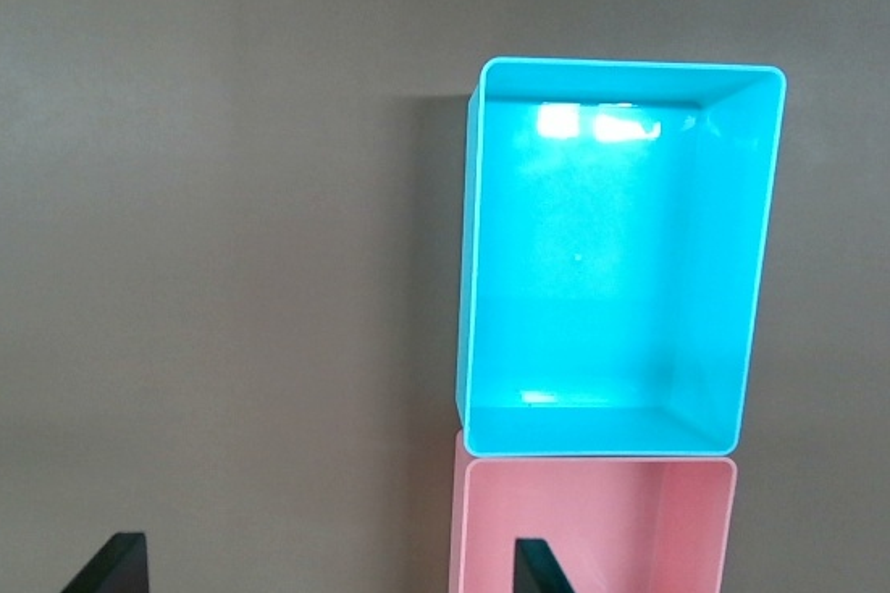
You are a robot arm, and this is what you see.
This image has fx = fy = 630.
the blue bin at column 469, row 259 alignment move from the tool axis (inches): 4 right and 3 up
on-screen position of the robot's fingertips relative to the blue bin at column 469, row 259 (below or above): below
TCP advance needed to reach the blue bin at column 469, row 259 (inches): 15
